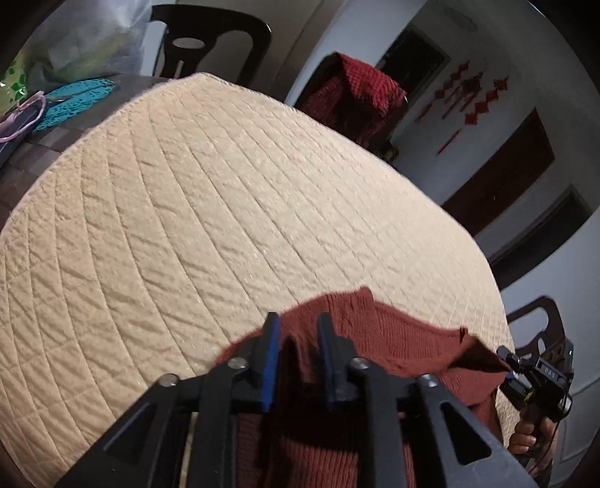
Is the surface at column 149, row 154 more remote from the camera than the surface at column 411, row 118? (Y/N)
N
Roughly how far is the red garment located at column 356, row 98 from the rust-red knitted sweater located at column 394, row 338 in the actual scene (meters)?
~0.803 meters
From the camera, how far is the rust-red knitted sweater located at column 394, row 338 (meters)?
~0.180 meters
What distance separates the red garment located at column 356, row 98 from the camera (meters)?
~0.654 meters
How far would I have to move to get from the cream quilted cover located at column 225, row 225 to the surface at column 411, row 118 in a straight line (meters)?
~3.545 meters
